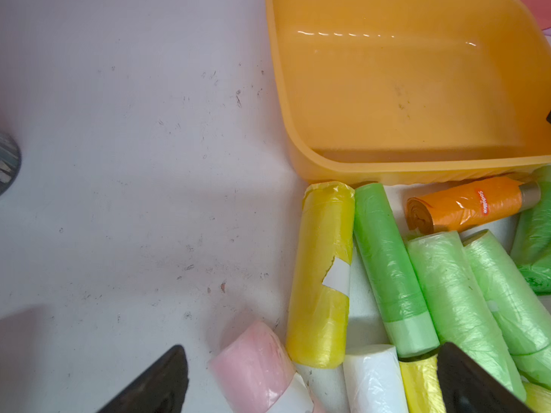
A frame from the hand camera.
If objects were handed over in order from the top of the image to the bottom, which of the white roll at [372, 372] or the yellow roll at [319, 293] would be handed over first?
the yellow roll

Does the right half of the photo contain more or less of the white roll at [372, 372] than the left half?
more

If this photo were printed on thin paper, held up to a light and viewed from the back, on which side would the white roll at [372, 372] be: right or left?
left

